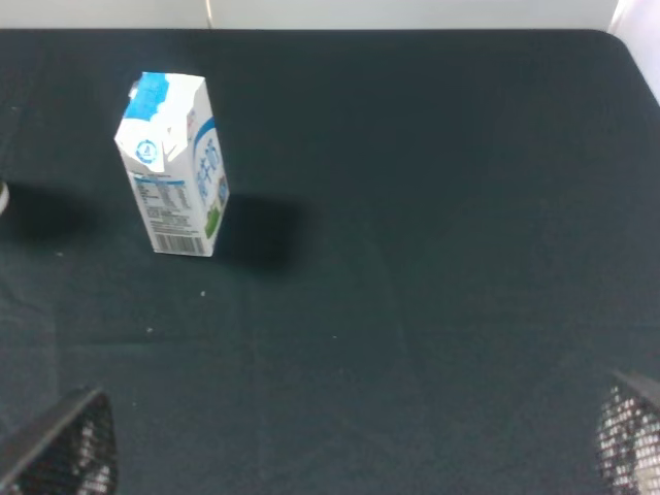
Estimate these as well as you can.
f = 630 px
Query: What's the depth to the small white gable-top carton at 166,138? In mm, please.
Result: 376 millimetres
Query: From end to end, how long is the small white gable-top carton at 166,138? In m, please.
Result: 0.125 metres
